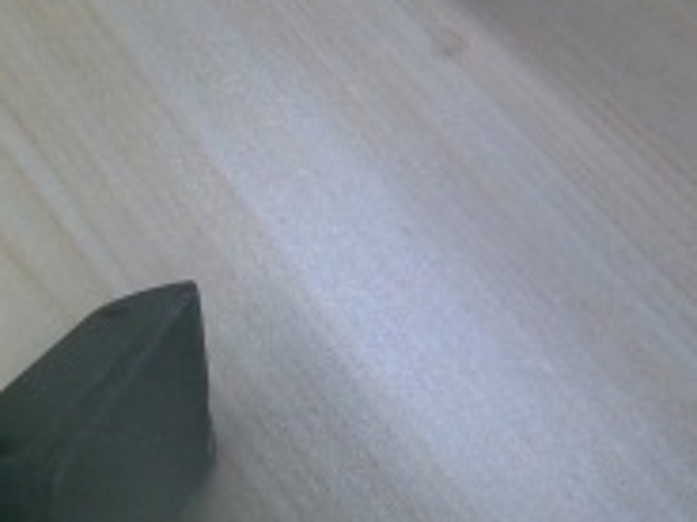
Estimate depth: pixel 691,115.
1) 4.8 inches
2) 3.2 inches
1)
Given pixel 5,470 and pixel 183,296, return the one farther from the camera.
1) pixel 183,296
2) pixel 5,470
1)
What's the camera depth reading for pixel 123,501?
1) 0.9 inches
2) 2.8 inches
3) 1.5 inches
4) 5.0 inches
2)
which is nearer, pixel 183,66 or pixel 301,410
1) pixel 301,410
2) pixel 183,66
1)
2.5 inches — is pixel 89,289 closer than that to the camera?
1) No
2) Yes
1)
